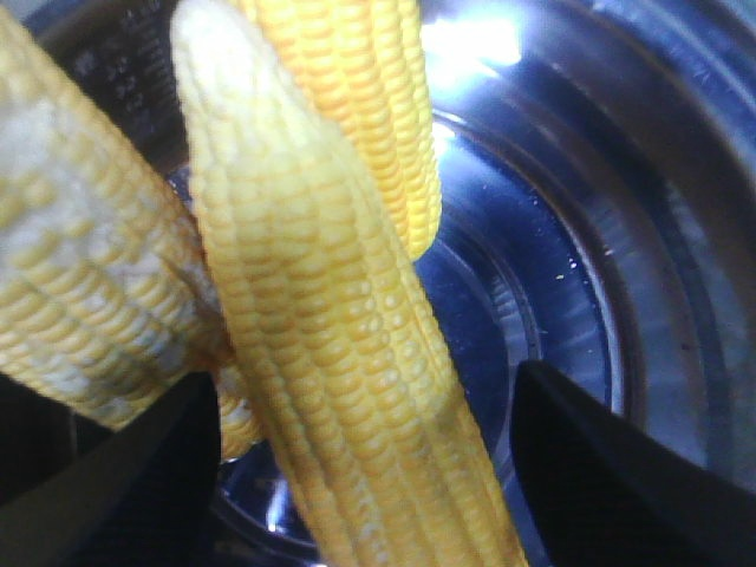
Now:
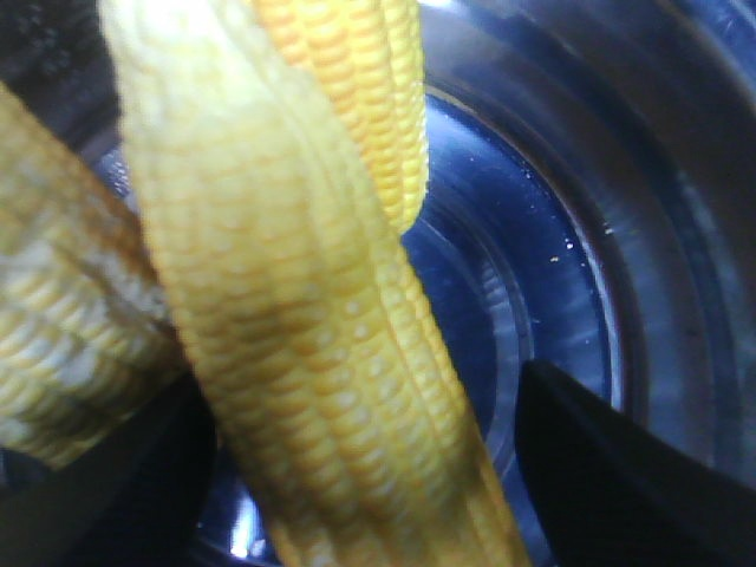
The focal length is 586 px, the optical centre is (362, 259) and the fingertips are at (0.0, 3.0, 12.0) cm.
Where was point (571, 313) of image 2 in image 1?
[574, 325]
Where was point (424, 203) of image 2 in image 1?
[440, 227]
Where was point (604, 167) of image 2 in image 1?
[600, 192]
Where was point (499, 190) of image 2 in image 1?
[509, 215]
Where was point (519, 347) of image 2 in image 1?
[528, 355]
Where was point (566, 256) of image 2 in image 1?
[570, 274]
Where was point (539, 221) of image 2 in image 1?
[545, 243]
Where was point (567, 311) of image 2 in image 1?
[571, 322]
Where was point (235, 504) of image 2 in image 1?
[271, 484]
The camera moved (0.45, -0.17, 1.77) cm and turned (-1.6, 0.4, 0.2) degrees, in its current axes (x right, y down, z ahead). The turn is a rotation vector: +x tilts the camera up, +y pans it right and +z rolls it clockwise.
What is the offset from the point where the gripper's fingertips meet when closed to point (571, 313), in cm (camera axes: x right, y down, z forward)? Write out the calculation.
Match in image 1: (574, 325)
Lens distortion: small
Corrected for the turn = (574, 325) rotated by (1.6, -0.4, -0.2) degrees = (569, 308)
Parallax in y = 308 - 313 = -5 px, too small to triangulate
Depth by eye ≈ 18.5 cm
Right of the camera = (x - centre x) · depth / focal length = (571 - 362) · 18.5 / 586 = 6.6 cm
Down from the camera = (y - centre y) · depth / focal length = (313 - 259) · 18.5 / 586 = 1.7 cm
From the fingertips = (right, down, depth) - fingertips = (6.6, 1.7, 18.5) - (0.0, 3.0, 12.0) = (6.6, -1.3, 6.5) cm
Between the fingers? no
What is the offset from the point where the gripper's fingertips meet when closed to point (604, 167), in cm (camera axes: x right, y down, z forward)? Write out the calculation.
Match in image 1: (600, 192)
Lens distortion: small
Corrected for the turn = (600, 192) rotated by (1.6, -0.4, -0.2) degrees = (596, 175)
Parallax in x = 596 - 604 = -8 px, too small to triangulate
Depth by eye ≈ 17.0 cm
Right of the camera = (x - centre x) · depth / focal length = (604 - 362) · 17.0 / 586 = 7.0 cm
Down from the camera = (y - centre y) · depth / focal length = (167 - 259) · 17.0 / 586 = -2.7 cm
From the fingertips = (right, down, depth) - fingertips = (7.0, -2.7, 17.0) - (0.0, 3.0, 12.0) = (7.0, -5.7, 5.0) cm
Between the fingers? no
